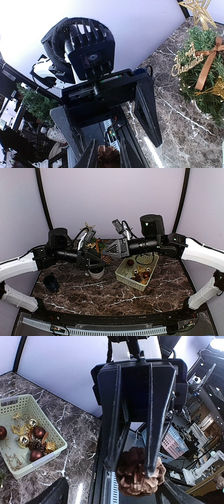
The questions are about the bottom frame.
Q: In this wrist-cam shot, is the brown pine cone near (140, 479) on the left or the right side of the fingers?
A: right
